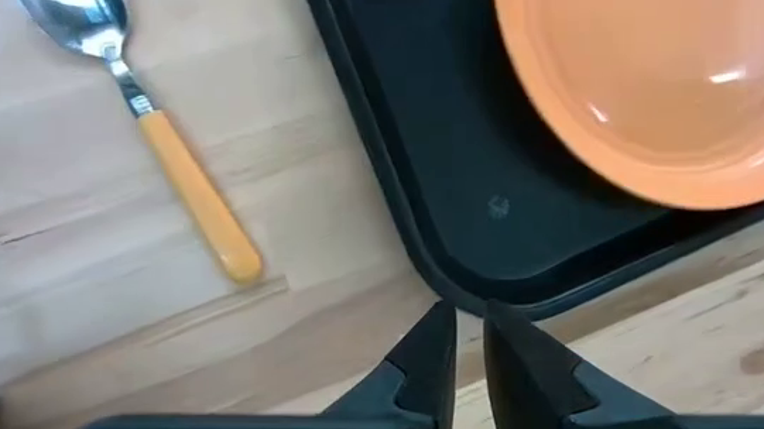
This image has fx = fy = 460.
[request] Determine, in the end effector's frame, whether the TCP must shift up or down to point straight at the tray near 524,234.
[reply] Down
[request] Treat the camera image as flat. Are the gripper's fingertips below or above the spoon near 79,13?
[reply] Below
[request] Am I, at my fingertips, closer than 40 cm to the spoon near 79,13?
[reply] Yes
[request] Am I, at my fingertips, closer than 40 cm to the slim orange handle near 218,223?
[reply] Yes
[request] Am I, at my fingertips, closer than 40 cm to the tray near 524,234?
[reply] Yes
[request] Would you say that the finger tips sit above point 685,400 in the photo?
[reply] Yes
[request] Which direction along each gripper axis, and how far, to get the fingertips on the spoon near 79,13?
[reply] Left 18.3 cm / up 8.6 cm / forward 14.9 cm
